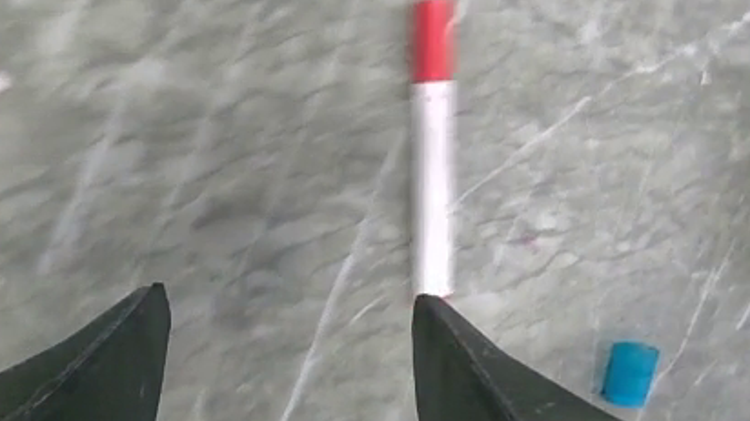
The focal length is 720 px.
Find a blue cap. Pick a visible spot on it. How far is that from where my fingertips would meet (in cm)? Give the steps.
Where the fingertips would meet: at (291, 308), depth ≈ 14.9 cm
Blue cap: at (632, 365), depth ≈ 36.0 cm
Ahead = object depth − fingertip depth = 36.0 − 14.9 = 21.1 cm
Right of the fingertips ≈ 16.4 cm
Down from the fingertips ≈ 5.4 cm
Total distance = √(ahead² + right² + down²) = √(21.1² + 16.4² + 5.4²) = 27.3 cm
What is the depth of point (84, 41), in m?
0.219
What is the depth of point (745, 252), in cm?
40.6
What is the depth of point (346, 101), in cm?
26.6
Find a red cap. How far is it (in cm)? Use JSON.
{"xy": [434, 13], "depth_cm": 26.5}
